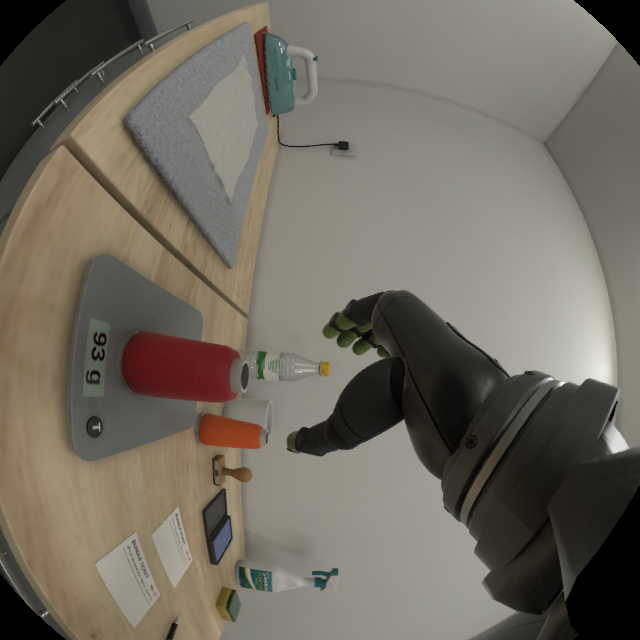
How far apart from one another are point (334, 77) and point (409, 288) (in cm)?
136.8

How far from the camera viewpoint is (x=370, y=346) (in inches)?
8.50

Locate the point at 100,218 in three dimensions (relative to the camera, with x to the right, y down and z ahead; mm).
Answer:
(-187, -87, 138)

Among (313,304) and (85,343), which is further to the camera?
(313,304)

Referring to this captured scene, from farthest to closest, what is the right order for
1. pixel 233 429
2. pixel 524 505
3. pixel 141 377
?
1. pixel 233 429
2. pixel 141 377
3. pixel 524 505

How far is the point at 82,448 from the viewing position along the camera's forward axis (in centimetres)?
10.4

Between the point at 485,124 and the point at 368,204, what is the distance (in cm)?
120.5

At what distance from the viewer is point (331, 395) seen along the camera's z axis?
598 millimetres

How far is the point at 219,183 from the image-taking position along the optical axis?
0.338m

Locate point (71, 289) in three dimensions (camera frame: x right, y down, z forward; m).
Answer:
(-0.190, -0.023, 0.118)

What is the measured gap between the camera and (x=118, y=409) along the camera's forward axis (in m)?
0.155

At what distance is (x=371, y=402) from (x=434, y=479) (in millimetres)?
683

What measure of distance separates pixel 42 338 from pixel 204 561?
0.461 metres

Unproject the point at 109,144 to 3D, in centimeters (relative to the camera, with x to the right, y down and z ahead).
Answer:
(-18.4, -15.4, 11.8)

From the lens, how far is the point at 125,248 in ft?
0.587

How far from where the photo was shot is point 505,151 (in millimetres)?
862

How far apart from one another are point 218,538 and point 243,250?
2.093 feet

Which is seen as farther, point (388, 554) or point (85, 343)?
point (388, 554)

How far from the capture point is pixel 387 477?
1.797 feet

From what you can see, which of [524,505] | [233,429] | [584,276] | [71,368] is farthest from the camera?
[584,276]

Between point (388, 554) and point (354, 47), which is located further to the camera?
point (354, 47)

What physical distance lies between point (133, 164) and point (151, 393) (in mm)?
220

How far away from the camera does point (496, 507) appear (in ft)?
0.118
